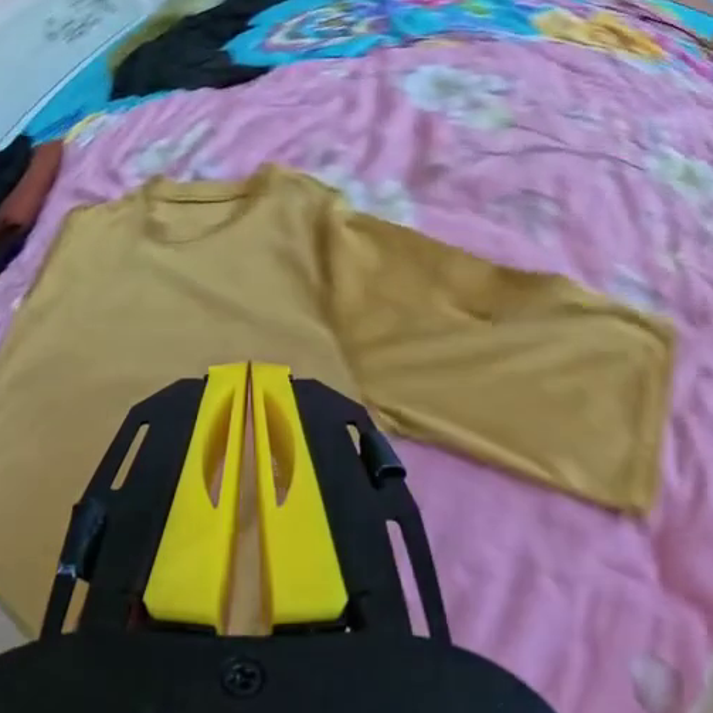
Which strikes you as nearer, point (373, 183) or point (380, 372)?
point (380, 372)

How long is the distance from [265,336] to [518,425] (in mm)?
192

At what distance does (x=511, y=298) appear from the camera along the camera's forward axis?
0.923ft

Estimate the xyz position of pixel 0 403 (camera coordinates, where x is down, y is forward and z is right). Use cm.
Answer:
(5.3, 33.0, -40.1)

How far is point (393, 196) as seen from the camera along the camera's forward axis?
1.160 feet

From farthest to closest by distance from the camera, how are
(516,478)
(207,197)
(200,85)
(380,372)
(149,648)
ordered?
(200,85), (207,197), (380,372), (516,478), (149,648)

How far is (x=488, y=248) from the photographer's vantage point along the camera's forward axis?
30.4 cm

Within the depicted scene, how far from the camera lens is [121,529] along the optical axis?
61 mm

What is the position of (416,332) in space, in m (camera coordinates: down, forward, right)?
(-0.017, 0.279, 0.041)

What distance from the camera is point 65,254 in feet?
1.374

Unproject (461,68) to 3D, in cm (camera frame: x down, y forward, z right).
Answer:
(-35.3, 43.1, 15.3)

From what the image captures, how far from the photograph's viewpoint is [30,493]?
0.275 m

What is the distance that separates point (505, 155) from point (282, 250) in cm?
22.5

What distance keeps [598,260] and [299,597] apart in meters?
0.317

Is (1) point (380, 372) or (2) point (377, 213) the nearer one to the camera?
(1) point (380, 372)

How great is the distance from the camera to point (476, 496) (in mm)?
219

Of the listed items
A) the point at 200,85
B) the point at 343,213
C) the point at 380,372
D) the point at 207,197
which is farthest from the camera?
the point at 200,85

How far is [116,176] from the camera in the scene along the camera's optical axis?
0.493 metres

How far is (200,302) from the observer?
340mm

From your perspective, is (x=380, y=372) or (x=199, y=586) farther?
(x=380, y=372)

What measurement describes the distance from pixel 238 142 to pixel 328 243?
0.242 m

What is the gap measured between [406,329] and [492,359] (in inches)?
2.45

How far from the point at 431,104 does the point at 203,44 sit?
68.7 centimetres
